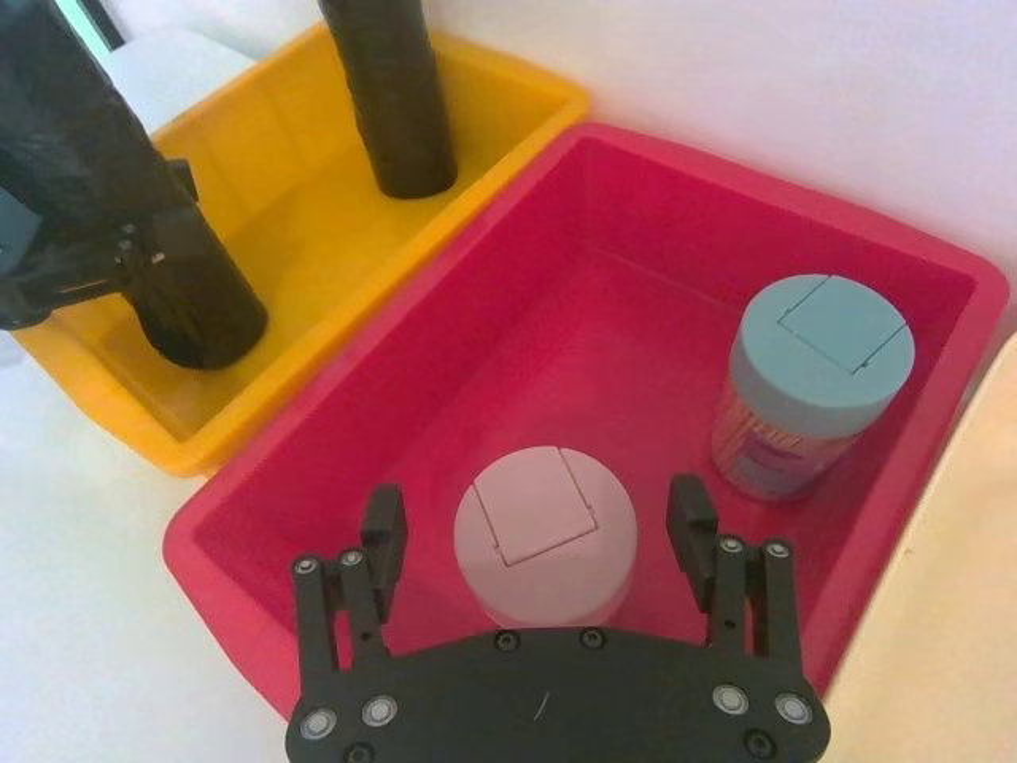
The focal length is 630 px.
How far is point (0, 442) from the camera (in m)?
0.303
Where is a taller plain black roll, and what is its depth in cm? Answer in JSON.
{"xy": [383, 40], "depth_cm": 27.6}
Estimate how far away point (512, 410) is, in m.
0.278
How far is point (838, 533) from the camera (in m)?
0.183
